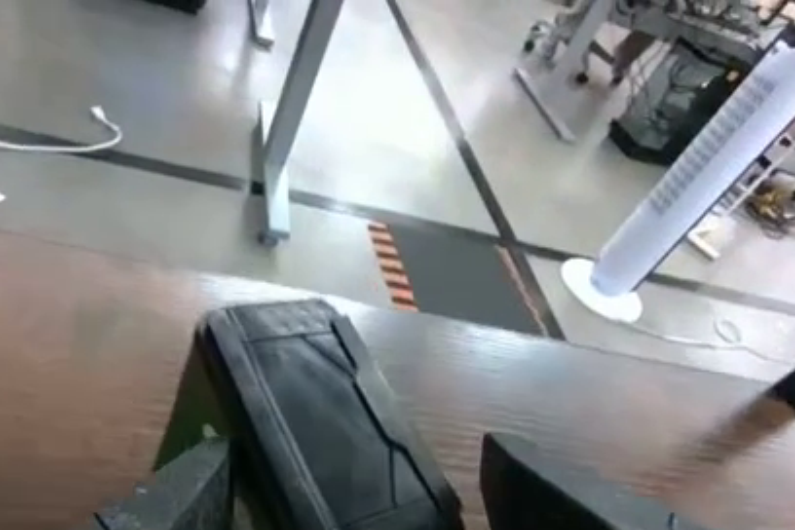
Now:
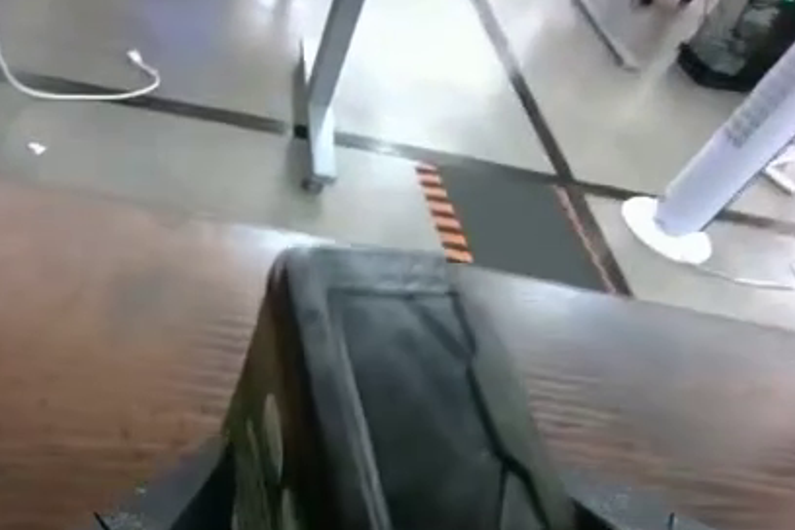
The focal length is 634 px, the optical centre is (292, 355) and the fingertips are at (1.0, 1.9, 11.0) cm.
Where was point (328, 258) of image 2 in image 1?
[241, 317]
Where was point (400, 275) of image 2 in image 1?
[293, 321]
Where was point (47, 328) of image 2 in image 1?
[17, 355]
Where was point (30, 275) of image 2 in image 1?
[0, 311]
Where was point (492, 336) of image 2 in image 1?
[367, 358]
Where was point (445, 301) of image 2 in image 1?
[329, 336]
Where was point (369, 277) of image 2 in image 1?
[272, 326]
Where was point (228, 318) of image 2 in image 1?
[176, 348]
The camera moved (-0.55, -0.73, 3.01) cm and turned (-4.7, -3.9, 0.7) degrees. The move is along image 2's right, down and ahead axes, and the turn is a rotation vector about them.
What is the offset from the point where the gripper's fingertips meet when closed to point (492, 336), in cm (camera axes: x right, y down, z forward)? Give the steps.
Match in image 1: (367, 358)
Lens distortion: small
Corrected for the turn = (367, 358) rotated by (4.7, 3.9, -0.7) degrees = (411, 304)
Disparity in x = 411 - 492 = -81 px
Pixels from centre = 411 - 292 = 119 px
Depth = (focal length * move right - pixels from centre * move ahead) / disparity = (634 * (-0.55) - 119 * 3.01) / (-81) = (-348.7 - 358.19) / (-81) = -706.89 / (-81) = 8.7 cm
Right of the camera = (x - centre x) * depth / focal length = (492 - 292) * 8.7 / 634 = 2.7 cm
Down from the camera = (y - centre y) * depth / focal length = (336 - 355) * 8.7 / 634 = -0.3 cm
From the fingertips = (right, down, depth) - fingertips = (2.7, -0.3, 8.7) - (1.0, 1.9, 11.0) = (1.7, -2.2, -2.3) cm
Between the fingers? no
